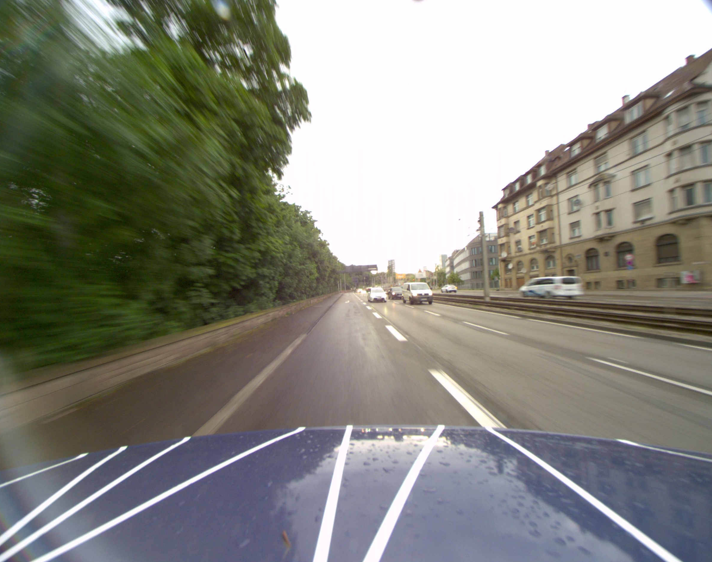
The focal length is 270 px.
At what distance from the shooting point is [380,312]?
17706mm

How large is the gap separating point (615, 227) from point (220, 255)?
125 ft

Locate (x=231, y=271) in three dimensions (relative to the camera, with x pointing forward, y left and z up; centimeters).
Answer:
(945, 441, 32)

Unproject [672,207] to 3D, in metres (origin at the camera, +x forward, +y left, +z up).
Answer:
(24.60, -27.58, 6.39)

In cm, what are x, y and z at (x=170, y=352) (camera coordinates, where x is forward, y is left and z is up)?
(517, 366, -141)

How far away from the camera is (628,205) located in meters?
28.2

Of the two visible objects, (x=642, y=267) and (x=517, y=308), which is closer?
(x=517, y=308)

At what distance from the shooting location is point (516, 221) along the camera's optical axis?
152 feet

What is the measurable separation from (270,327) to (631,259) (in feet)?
107

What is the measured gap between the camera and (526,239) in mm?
43724

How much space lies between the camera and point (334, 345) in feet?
26.3

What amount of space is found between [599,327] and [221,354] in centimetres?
1166

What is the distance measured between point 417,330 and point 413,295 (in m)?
14.2

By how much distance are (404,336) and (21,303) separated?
331 inches

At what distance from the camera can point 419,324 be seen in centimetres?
1173

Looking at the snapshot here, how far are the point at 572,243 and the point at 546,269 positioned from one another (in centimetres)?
562

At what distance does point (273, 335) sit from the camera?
9.23 m

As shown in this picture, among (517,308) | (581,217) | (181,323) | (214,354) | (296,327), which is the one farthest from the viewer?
(581,217)

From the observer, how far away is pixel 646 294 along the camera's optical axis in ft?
80.6

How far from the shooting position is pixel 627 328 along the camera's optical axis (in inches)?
357

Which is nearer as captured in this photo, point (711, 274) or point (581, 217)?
point (711, 274)

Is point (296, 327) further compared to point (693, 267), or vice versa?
point (693, 267)

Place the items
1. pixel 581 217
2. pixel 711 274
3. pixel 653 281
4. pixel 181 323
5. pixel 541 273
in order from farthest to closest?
pixel 541 273
pixel 581 217
pixel 653 281
pixel 711 274
pixel 181 323
